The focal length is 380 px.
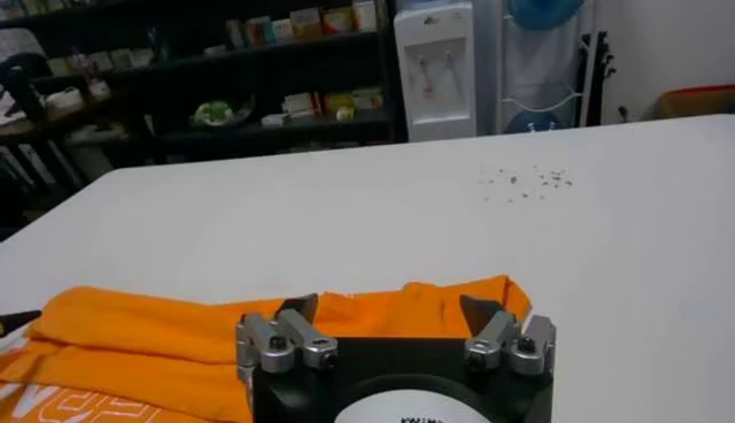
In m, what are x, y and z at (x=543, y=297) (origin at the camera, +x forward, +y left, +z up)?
(0.357, -0.162, -0.077)

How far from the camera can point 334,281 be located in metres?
0.429

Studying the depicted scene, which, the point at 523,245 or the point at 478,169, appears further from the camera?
the point at 478,169

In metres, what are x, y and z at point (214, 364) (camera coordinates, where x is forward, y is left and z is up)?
(0.362, 0.151, -0.143)

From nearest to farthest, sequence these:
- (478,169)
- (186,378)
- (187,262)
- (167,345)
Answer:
1. (186,378)
2. (167,345)
3. (187,262)
4. (478,169)

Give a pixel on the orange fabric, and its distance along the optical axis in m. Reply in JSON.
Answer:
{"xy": [151, 339], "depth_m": 0.401}

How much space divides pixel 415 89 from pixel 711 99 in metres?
1.287

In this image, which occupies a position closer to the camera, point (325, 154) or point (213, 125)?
point (325, 154)

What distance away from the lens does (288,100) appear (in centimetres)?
196.9

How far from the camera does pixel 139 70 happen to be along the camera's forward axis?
6.229 ft

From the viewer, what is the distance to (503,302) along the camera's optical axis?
351 mm

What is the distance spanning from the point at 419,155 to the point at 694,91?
174.8 cm

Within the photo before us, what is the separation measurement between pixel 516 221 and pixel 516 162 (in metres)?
0.148

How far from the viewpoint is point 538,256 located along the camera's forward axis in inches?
15.80

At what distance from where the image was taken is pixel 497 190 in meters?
0.518

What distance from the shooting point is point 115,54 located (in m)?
2.112

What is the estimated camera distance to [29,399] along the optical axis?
0.366 m

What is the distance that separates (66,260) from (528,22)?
1.526m
